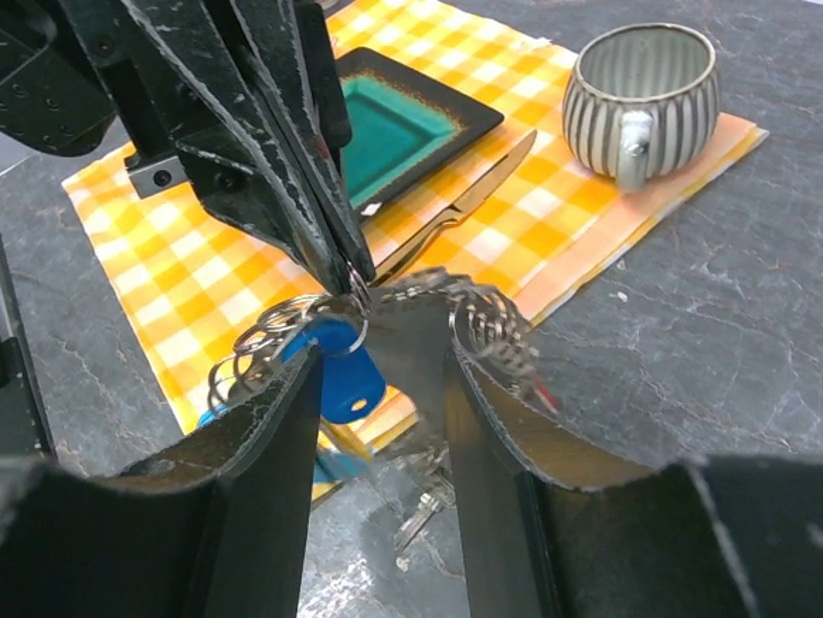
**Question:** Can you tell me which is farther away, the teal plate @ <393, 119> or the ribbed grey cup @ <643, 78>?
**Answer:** the teal plate

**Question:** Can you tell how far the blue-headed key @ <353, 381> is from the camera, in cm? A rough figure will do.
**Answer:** 17 cm

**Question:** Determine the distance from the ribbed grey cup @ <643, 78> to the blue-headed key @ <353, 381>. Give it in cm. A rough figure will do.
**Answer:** 34 cm

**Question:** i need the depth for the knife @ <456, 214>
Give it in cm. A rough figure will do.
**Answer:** 41 cm

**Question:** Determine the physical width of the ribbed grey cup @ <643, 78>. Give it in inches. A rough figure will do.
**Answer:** 4 in

